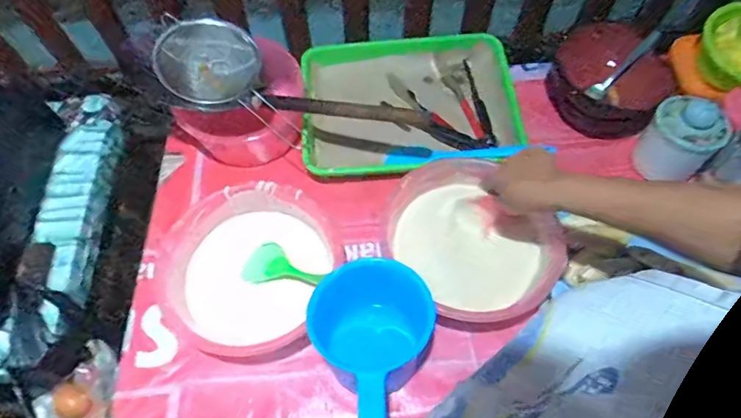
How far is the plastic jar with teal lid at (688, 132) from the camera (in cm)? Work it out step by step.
Edges: (638, 137), (730, 137)
Real span: about 13.5 cm
Span in pixels = 730 - 638 = 92 px
Focal length: about 490 px
Distance = focal length * real span / span in pixels = 490 * 13.5 / 92 = 71.9 cm
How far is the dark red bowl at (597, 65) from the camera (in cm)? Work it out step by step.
Edges: (544, 82), (676, 82)
Real span: about 21.1 cm
Span in pixels = 676 - 544 = 132 px
Distance = focal length * real span / span in pixels = 490 * 21.1 / 132 = 78.3 cm
